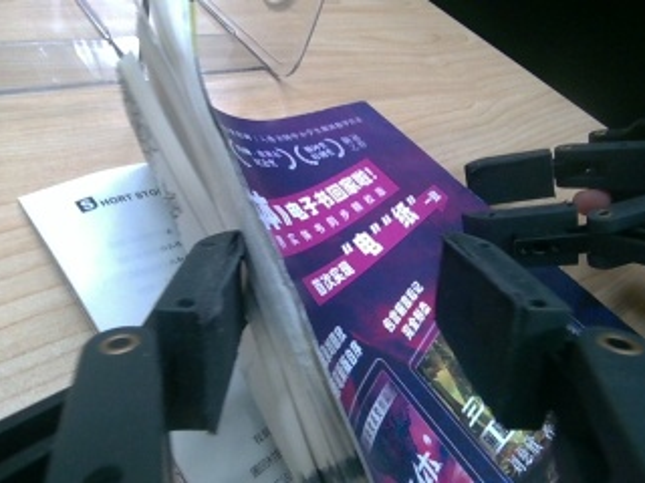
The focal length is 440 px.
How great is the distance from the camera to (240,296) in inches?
3.74

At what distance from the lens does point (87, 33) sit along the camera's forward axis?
8.93 inches

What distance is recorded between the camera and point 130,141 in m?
0.183

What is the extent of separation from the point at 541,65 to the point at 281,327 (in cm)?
49.5

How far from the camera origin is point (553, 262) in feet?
0.558

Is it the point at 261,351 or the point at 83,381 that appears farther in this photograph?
the point at 261,351

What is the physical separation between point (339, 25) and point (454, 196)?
19.8cm

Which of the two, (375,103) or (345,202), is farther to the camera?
(375,103)

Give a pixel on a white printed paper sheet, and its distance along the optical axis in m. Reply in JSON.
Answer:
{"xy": [111, 242], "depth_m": 0.147}

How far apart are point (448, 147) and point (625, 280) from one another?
0.120 m

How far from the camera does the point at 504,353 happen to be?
7.3 cm

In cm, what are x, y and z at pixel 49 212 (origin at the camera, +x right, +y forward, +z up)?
(-9.5, 14.6, 1.0)

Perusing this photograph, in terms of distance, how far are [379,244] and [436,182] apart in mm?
66

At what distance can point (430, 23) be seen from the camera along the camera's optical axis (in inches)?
16.36

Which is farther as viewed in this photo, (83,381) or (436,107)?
(436,107)

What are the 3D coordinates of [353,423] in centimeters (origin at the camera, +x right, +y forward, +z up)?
(0.9, 12.3, -5.1)

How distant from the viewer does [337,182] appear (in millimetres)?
197

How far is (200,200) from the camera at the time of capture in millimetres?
129
